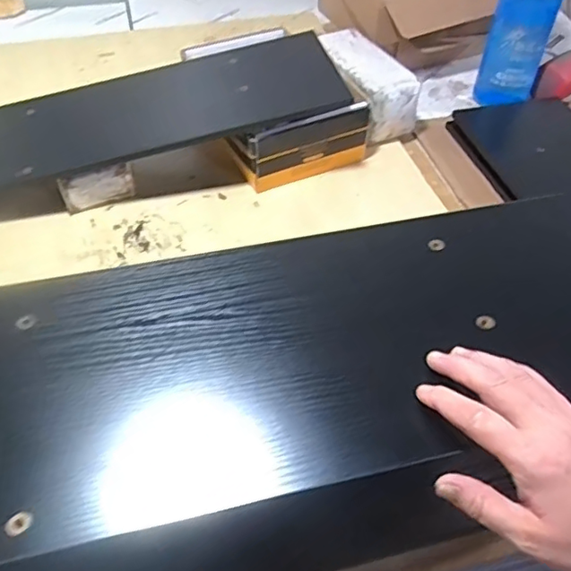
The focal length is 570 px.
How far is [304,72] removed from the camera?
97.2cm

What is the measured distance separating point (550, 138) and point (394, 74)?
29.9cm

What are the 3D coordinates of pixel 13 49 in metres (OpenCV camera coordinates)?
(-0.555, -0.480, 1.171)

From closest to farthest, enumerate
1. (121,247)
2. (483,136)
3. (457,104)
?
(121,247) < (483,136) < (457,104)

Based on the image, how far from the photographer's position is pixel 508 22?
1.079 m

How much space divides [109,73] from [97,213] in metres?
0.466

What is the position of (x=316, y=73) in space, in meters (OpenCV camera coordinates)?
(0.052, -0.354, 0.972)

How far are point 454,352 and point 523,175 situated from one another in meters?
0.725

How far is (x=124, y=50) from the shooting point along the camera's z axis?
1225mm

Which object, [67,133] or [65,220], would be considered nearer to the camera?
[65,220]

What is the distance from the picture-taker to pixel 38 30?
51.36 inches

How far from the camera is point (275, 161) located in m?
0.876

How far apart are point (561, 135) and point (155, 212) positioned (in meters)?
0.715

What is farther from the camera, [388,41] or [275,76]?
[388,41]

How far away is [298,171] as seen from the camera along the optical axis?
0.932 m

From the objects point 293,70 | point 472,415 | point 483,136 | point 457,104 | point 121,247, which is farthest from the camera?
point 457,104

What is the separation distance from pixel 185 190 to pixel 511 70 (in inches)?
26.64

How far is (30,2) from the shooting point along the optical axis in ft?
4.688

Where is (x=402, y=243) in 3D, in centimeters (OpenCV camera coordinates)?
(9.8, -3.5, 47.8)

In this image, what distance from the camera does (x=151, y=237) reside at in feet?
2.751

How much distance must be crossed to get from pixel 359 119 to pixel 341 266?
53.1cm

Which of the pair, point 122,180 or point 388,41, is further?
point 388,41

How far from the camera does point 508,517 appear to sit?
31.8cm
